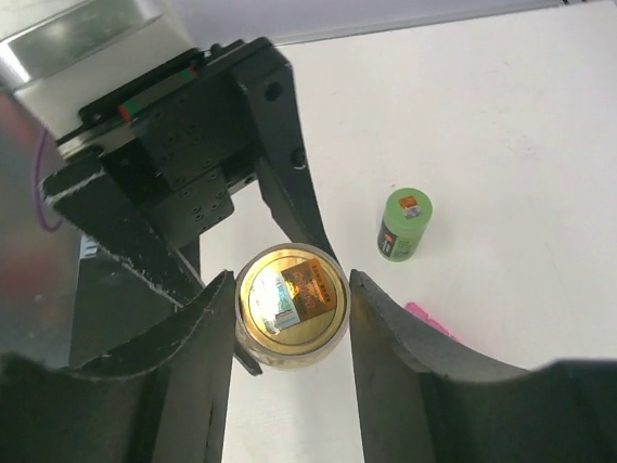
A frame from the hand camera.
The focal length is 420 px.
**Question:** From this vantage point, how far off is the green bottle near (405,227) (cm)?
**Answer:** 44.6 cm

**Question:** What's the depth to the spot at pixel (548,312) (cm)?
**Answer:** 50.4 cm

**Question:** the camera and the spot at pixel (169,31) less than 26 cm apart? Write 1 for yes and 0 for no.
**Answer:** 1

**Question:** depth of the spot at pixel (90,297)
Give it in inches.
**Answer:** 21.1 in

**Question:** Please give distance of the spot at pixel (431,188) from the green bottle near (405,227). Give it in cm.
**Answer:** 15.8 cm

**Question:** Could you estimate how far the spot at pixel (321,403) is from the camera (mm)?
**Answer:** 476 mm

